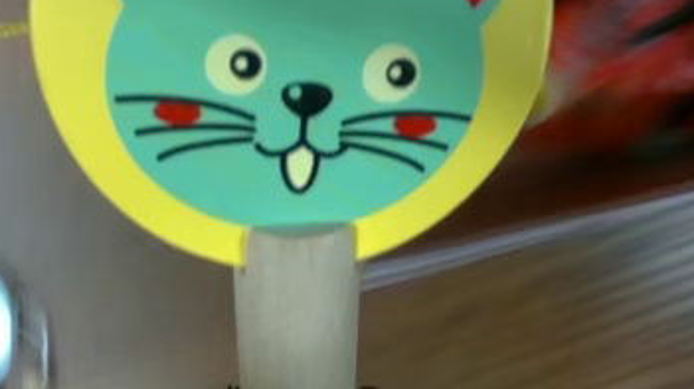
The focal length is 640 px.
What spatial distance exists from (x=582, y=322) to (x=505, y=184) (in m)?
0.101

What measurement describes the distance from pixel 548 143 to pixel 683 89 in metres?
0.049

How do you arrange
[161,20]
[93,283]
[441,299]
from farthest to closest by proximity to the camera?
[441,299] > [93,283] > [161,20]

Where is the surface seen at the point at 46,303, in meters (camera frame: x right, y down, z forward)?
(-0.127, 0.046, 0.262)

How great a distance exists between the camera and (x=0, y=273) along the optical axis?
25.7 cm

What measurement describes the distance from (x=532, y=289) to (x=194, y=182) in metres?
0.238

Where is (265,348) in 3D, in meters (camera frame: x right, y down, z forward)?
(-0.012, 0.022, 0.091)

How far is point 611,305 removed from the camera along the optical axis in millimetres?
301

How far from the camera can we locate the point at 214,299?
0.895ft

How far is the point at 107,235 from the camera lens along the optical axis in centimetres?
26.1

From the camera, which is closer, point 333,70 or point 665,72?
point 333,70

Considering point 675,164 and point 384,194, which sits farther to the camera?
point 675,164

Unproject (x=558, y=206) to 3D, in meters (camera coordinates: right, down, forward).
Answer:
(0.065, 0.004, 0.204)

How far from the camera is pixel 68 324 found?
0.265 metres

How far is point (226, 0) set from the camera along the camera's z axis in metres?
0.078

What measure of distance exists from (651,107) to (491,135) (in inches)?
6.93

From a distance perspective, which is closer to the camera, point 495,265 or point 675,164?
point 675,164

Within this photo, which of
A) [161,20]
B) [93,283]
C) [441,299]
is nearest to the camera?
[161,20]

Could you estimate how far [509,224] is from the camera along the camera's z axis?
0.634 ft

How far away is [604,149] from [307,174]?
19.3cm

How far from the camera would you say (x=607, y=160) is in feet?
0.789

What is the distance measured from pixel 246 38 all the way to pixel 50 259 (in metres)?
0.217

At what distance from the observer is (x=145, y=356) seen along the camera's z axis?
0.273m
